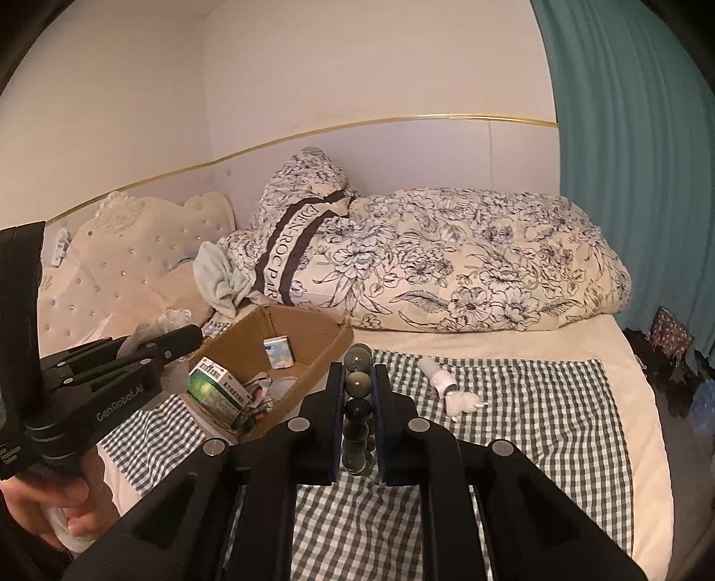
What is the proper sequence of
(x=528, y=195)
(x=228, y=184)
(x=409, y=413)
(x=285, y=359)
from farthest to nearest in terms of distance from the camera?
(x=228, y=184) → (x=528, y=195) → (x=285, y=359) → (x=409, y=413)

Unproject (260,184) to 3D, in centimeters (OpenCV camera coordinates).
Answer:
(-60.4, -72.5, 154.4)

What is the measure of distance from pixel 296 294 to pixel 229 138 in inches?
58.50

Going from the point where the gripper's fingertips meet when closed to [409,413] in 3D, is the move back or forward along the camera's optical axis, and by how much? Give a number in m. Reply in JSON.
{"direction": "back", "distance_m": 0.048}

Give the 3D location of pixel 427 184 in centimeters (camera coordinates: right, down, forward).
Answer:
(33.0, -54.3, 118.8)

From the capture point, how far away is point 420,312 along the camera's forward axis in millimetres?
622

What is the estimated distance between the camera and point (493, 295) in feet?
1.90

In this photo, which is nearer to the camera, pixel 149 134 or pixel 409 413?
pixel 409 413

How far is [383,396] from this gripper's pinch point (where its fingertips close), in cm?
4.3

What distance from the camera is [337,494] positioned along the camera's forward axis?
13.12 inches

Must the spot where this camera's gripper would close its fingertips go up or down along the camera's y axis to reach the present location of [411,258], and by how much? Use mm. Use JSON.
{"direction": "up", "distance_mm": 138}

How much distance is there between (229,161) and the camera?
1.55 metres

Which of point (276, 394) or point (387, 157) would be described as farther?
point (387, 157)

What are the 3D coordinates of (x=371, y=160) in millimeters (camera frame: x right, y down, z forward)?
(69, -687, 1230)

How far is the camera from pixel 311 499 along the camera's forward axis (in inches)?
12.75

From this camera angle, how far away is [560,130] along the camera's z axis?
0.79 meters

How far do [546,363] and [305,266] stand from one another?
0.61 meters

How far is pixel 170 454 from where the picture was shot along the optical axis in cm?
38.2

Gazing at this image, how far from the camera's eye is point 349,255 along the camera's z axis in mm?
684

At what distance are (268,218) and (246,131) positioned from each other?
997 mm

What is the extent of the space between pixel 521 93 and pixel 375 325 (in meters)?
1.18

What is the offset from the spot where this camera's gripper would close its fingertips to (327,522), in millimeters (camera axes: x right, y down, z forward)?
(-43, 272, 162)

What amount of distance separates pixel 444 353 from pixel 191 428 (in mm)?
570

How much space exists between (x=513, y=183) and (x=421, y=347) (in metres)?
0.94

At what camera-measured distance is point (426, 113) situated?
1017 millimetres

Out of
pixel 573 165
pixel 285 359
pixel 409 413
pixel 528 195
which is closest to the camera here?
pixel 409 413

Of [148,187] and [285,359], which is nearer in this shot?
[285,359]
